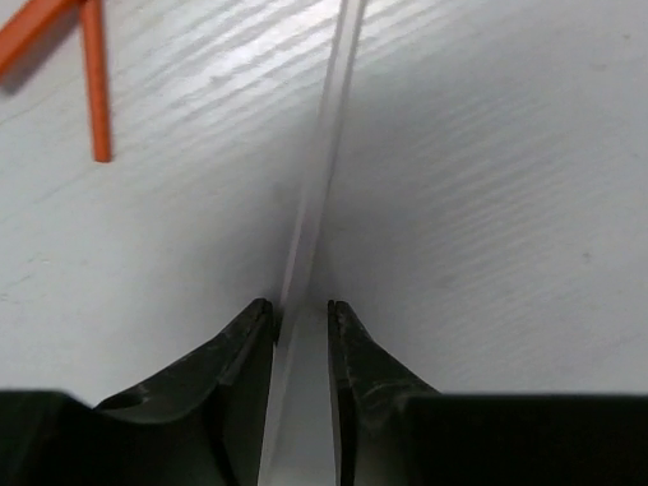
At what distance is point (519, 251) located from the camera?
0.145 meters

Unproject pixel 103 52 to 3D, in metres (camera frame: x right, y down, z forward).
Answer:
(-0.056, -0.049, 0.128)

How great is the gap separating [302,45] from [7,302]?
0.116m

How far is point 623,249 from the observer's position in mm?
144

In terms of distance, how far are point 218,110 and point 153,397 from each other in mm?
82

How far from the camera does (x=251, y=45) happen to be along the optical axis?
12.8 centimetres

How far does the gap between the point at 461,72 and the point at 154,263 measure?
3.92 inches

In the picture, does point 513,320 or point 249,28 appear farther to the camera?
point 513,320

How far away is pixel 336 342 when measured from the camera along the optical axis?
119 mm

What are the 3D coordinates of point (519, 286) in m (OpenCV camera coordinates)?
(0.058, 0.013, 0.148)

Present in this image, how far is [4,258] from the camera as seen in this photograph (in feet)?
0.475

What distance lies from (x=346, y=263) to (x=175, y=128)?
6.0 centimetres

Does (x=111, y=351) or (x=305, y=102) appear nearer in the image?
(x=305, y=102)

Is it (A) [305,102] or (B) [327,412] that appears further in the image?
(B) [327,412]

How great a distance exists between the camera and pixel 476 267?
14.6 cm

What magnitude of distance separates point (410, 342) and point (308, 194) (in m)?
0.055

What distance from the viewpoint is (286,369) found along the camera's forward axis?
15.6 cm

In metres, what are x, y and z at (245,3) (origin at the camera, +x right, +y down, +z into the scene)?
(-0.020, -0.060, 0.125)

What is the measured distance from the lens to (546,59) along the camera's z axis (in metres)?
0.130

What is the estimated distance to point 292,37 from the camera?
0.128 m
